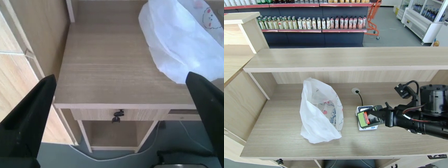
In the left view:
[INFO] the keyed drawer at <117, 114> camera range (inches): 18.4
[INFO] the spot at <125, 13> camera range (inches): 25.3
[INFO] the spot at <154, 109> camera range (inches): 19.2
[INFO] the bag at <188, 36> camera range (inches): 17.1
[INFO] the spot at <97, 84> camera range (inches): 18.0
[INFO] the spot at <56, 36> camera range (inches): 20.3
